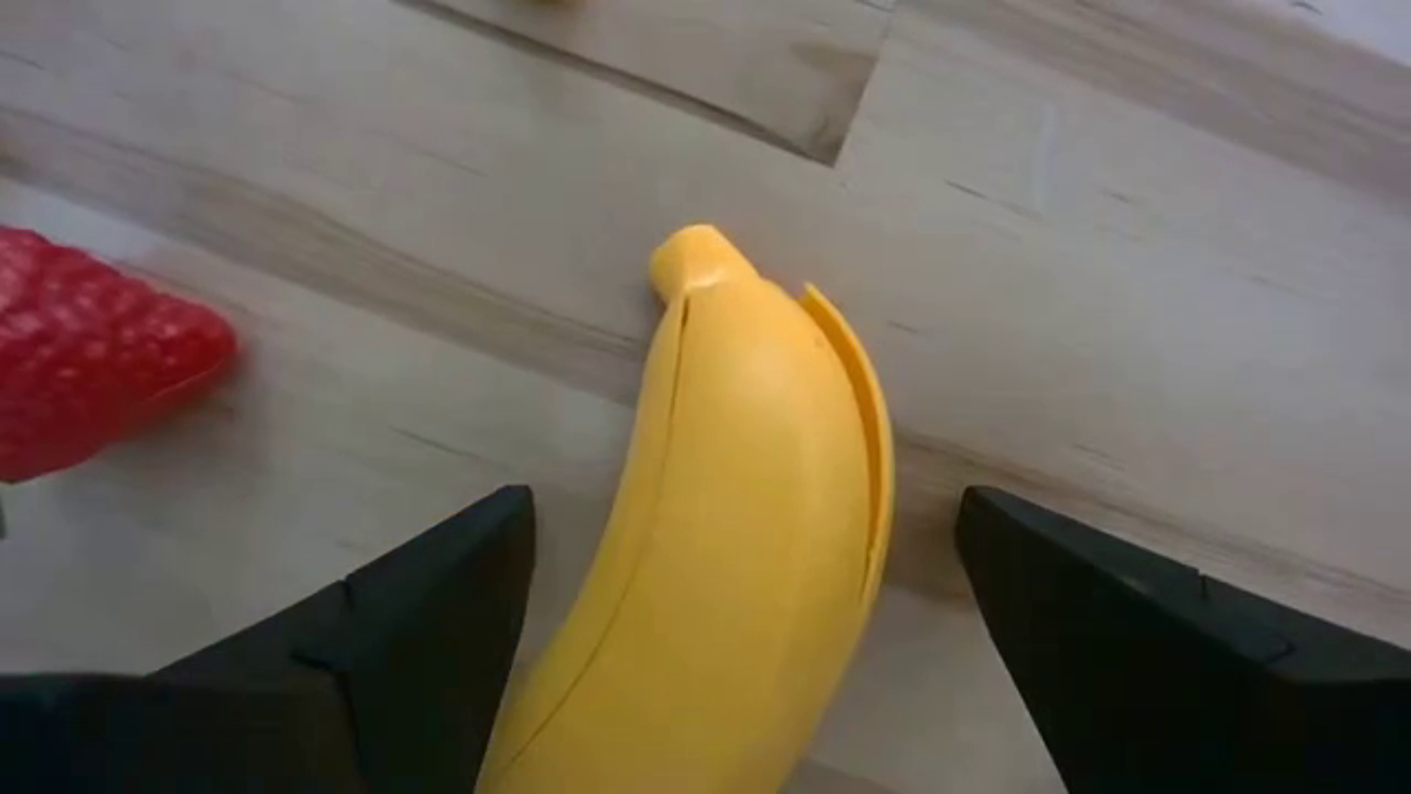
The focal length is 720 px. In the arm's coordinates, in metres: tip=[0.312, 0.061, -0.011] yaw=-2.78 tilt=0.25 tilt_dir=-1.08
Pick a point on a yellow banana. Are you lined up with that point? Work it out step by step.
Yellow banana: at (739, 561)
Going straight down, the gripper lands at: (771, 516)
Offset right in the picture ≈ -0.006 m
Offset up in the picture ≈ 0.002 m
Picture right, in the arm's axes = (cos(yaw), sin(yaw)) = (cos(-2.78), sin(-2.78)) = (-0.935, -0.354)
Picture up, in the arm's axes = (-sin(yaw), cos(yaw)) = (0.354, -0.935)
Move = offset right × picture right + offset up × picture up = -0.006 × (-0.935, -0.354) + 0.002 × (0.354, -0.935) = (0.006, 0.000) m
Target = tip + move = (0.312, 0.061) + (0.006, 0.000) = (0.318, 0.061) m
Length of the move = √(0.006² + 0.000²) = 0.006 m
Lined up (within 0.02 m)? 0.006 < 0.02, so yes
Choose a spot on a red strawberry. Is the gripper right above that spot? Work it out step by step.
Red strawberry: at (91, 351)
Going straight down, the gripper lands at: (771, 516)
Offset right in the picture ≈ -0.085 m
Offset up in the picture ≈ 0.026 m
Picture right, in the arm's axes = (cos(yaw), sin(yaw)) = (cos(-2.78), sin(-2.78)) = (-0.935, -0.354)
Picture up, in the arm's axes = (-sin(yaw), cos(yaw)) = (0.354, -0.935)
Move = offset right × picture right + offset up × picture up = -0.085 × (-0.935, -0.354) + 0.026 × (0.354, -0.935) = (0.089, 0.006) m
Target = tip + move = (0.312, 0.061) + (0.089, 0.006) = (0.401, 0.067) m
Length of the move = √(0.089² + 0.006²) = 0.089 m
Lined up (within 0.02 m)? 0.089 ≥ 0.02, so no
